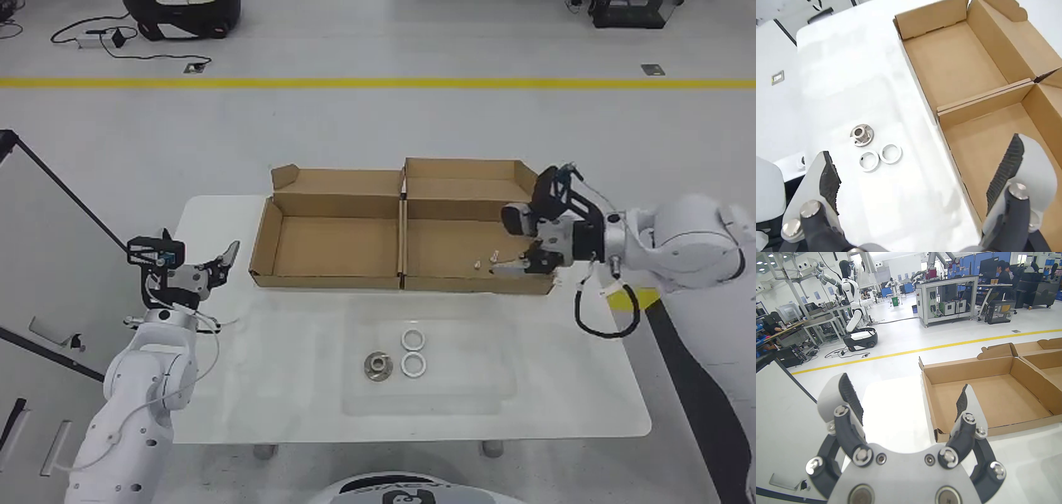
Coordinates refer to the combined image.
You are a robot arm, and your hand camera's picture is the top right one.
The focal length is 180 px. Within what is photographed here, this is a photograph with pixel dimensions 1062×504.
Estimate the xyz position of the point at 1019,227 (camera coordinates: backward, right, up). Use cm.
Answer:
(-6.1, 4.2, -3.9)

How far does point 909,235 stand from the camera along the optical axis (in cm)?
33.0

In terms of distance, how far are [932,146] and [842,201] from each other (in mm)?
220

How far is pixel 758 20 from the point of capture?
432mm

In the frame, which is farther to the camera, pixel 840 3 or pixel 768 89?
pixel 768 89

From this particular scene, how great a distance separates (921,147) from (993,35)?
0.34 m

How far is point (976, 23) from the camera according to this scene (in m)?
0.50

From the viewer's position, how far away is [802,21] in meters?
0.93

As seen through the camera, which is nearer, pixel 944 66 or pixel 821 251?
pixel 821 251

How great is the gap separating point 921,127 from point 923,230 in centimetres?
21.6

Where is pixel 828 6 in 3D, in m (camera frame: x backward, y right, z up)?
(-0.914, -0.383, 0.565)

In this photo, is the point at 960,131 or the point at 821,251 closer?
the point at 821,251

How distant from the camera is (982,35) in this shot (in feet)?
1.59

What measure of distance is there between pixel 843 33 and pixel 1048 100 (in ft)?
1.98

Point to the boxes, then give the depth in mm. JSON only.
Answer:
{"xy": [999, 144], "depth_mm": 370}

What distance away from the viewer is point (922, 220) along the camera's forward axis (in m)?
0.34

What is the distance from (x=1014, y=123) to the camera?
1.260 ft

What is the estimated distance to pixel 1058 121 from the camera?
315mm
